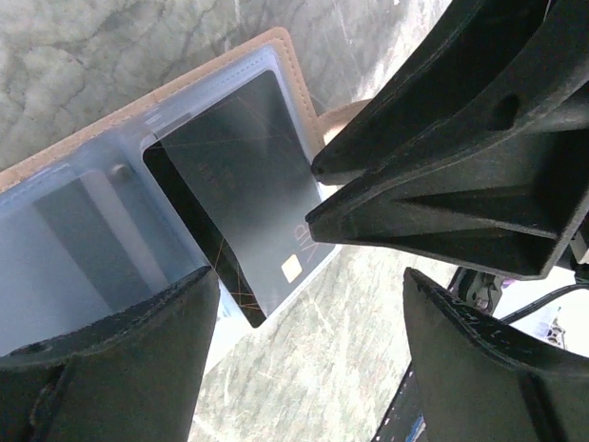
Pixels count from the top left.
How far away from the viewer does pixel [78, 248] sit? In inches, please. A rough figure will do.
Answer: 5 in.
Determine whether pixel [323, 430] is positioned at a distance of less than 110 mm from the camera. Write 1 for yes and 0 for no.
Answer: 0
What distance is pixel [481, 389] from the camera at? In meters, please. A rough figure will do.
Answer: The depth is 0.07 m.
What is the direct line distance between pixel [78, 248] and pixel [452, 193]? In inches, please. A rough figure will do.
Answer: I'd say 4 in.
